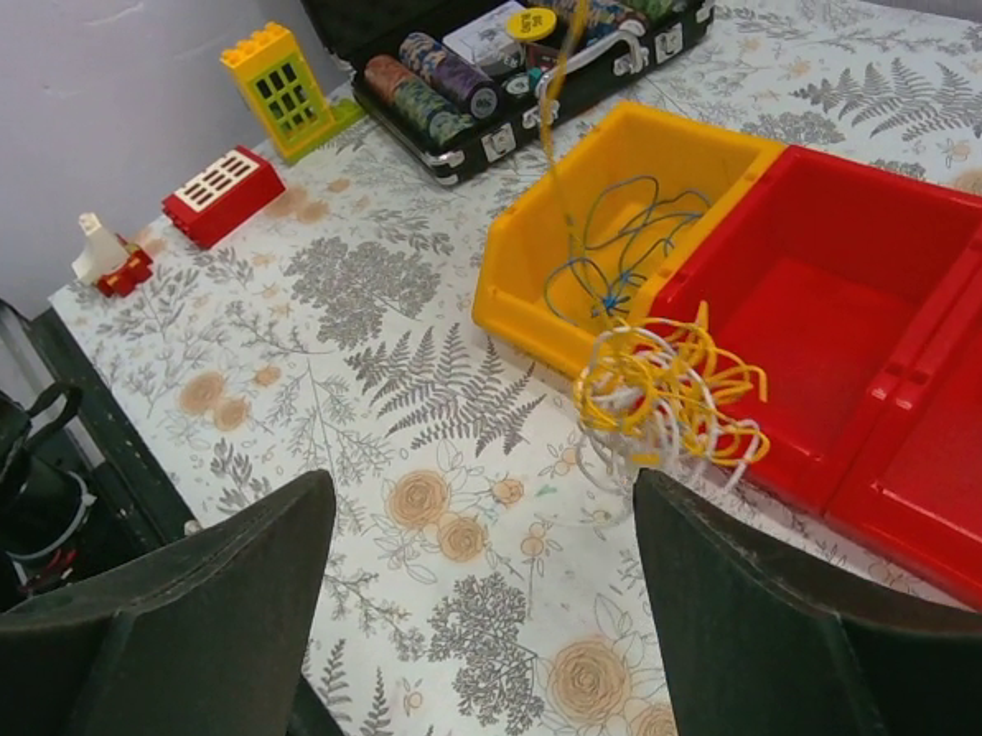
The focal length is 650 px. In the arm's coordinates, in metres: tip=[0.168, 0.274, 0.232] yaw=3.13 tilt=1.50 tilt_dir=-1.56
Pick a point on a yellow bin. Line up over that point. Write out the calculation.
Yellow bin: pixel (640, 140)
Spot straight below the gripper: (592, 689)
Error right in the image ≈ 0.070 m
Error up in the image ≈ 0.334 m
Image right, in the arm's axes = (cos(yaw), sin(yaw)) = (cos(3.13), sin(3.13)) = (-1.000, 0.012)
Image up, in the arm's axes = (-sin(yaw), cos(yaw)) = (-0.012, -1.000)
Move = error right × image right + error up × image up = 0.070 × (-1.000, 0.012) + 0.334 × (-0.012, -1.000) = (-0.074, -0.333) m
Goal = tip + move = (0.168, 0.274) + (-0.074, -0.333) = (0.094, -0.059) m
Length of the move = √((-0.074)² + (-0.333)²) = 0.341 m
Lined up before the move (within 0.02 m)? 0.341 ≥ 0.02, so no
